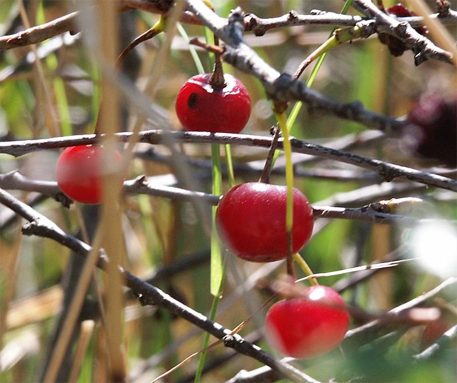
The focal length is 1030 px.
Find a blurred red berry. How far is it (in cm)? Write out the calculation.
Location: (308, 323)
Endpoints: (268, 337), (346, 309)
Apparent size = √((346 - 268)² + (337 - 309)²) = 83 px
Real size ≈ 1.3 cm
Depth = focal length · real size / apparent size = 1030 · 1.3 / 83 = 16.1 cm
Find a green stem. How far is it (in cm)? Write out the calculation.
Location: (215, 236)
Endpoints: (216, 144), (216, 295)
Apparent size = 295 - 144 = 151 px
Real size ≈ 2.7 cm
Depth = focal length · real size / apparent size = 1030 · 2.7 / 151 = 18.4 cm
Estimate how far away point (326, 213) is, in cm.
16.9
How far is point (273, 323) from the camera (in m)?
0.163
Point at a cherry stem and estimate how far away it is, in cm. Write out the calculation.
Location: (288, 175)
Endpoints: (281, 103), (292, 274)
Apparent size = √((292 - 281)² + (274 - 103)²) = 171 px
Real size ≈ 2.4 cm
Depth = focal length · real size / apparent size = 1030 · 2.4 / 171 = 14.5 cm
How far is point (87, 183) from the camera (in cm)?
17.5
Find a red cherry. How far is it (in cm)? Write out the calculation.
Location: (261, 221)
Endpoints: (216, 217), (312, 225)
Apparent size = √((312 - 216)² + (225 - 217)²) = 96 px
Real size ≈ 1.5 cm
Depth = focal length · real size / apparent size = 1030 · 1.5 / 96 = 16.1 cm
